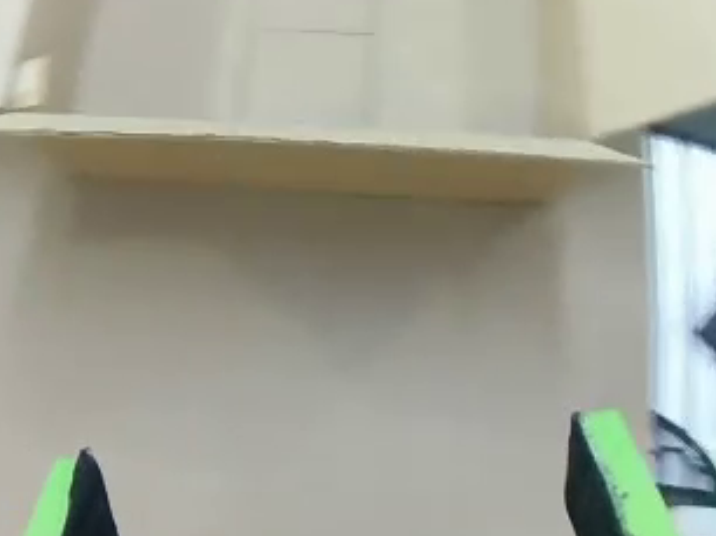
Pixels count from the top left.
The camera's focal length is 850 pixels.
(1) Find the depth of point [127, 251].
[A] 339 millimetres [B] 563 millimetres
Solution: B
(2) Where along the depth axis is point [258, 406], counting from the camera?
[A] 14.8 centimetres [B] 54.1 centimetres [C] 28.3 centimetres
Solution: B
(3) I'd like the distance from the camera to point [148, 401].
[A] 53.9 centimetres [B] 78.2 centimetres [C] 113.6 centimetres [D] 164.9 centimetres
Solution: A
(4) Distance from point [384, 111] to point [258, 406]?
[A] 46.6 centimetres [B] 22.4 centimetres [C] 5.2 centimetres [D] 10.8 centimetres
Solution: B
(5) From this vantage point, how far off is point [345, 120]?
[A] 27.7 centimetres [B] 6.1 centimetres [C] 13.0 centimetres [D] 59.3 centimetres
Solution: D
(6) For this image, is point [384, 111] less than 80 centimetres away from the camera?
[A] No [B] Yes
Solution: B
